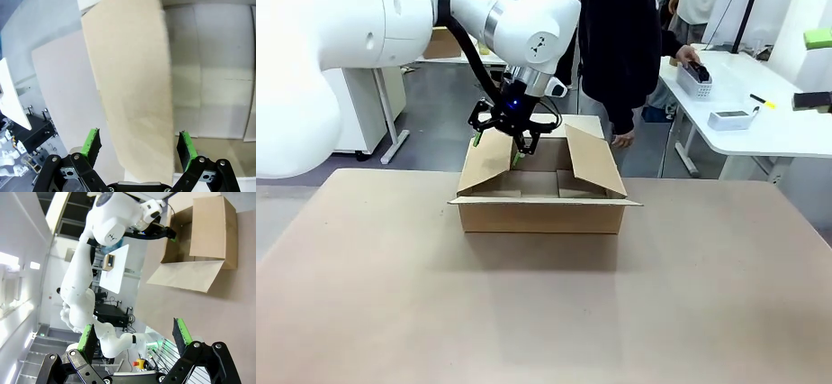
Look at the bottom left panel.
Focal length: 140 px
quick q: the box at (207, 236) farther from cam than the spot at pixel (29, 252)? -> Nope
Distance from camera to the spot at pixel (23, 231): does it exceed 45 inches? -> Yep
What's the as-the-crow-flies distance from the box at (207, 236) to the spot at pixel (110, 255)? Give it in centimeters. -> approx 174.4 centimeters
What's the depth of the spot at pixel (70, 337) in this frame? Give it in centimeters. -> Depth: 529.2 centimeters.
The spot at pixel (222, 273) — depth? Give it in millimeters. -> Around 464 millimeters.
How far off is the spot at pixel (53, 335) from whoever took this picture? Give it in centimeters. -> Looks like 491.6 centimeters.
